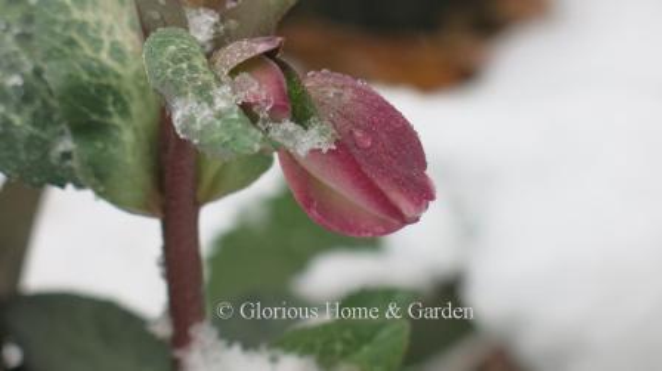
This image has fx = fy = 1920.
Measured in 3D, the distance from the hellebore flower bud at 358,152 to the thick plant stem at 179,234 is 5.6 cm.
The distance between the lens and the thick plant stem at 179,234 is 33.2 cm.
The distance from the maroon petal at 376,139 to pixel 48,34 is 6.5 cm.
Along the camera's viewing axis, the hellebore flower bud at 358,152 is 28.7 cm out.
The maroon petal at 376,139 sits 28.9 cm from the camera.
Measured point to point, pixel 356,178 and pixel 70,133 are 6.2 cm apart.
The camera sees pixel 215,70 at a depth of 28.6 cm.
